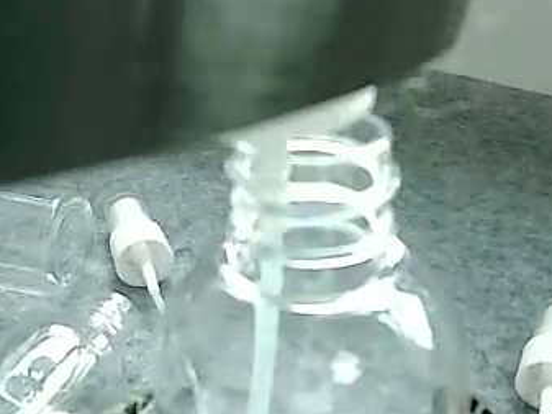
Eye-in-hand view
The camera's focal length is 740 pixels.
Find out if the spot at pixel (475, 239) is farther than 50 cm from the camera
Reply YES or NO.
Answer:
NO
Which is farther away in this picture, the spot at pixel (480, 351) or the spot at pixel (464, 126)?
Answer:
the spot at pixel (464, 126)
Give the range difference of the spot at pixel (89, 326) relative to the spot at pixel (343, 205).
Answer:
~19.5 cm
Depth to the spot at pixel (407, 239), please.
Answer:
~32.6 cm
